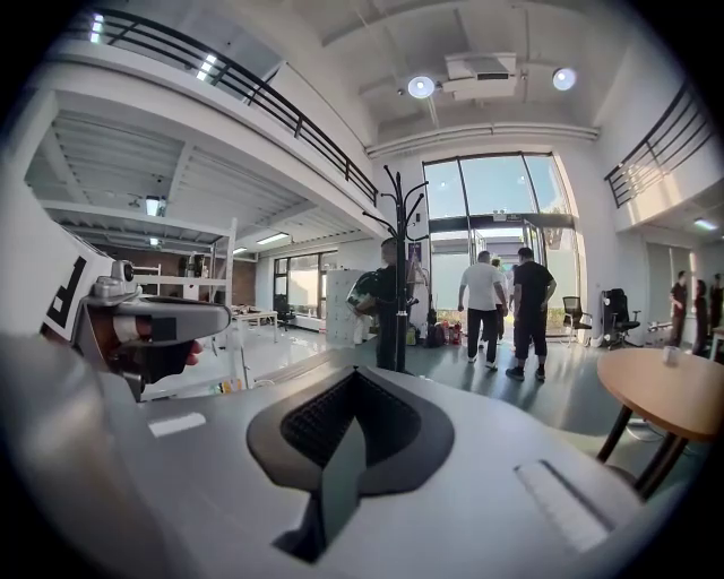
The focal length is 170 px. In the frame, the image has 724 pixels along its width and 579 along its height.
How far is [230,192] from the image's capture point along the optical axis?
7.031 feet

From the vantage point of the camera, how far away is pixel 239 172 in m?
1.746

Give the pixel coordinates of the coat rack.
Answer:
(399, 271)

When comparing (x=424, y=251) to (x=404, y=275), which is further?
(x=424, y=251)

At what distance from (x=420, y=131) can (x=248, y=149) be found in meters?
4.044

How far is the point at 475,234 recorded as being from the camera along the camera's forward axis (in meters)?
3.266

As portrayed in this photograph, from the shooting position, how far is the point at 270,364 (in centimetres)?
243.5

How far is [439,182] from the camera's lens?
3.598 m

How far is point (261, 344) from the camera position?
3437mm

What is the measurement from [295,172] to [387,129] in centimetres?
376.9

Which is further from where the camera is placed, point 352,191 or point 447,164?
point 447,164

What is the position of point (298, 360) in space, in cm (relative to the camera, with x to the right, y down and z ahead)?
(-109.7, 132.0, 272.5)

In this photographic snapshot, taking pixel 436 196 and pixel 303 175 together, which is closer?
pixel 303 175

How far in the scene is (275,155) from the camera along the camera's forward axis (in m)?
1.436

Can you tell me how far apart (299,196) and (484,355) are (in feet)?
13.192

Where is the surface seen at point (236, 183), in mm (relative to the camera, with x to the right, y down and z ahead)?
(-1821, -1469, 1970)

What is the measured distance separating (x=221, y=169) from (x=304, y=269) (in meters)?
3.795

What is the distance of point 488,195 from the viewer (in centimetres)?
305.9
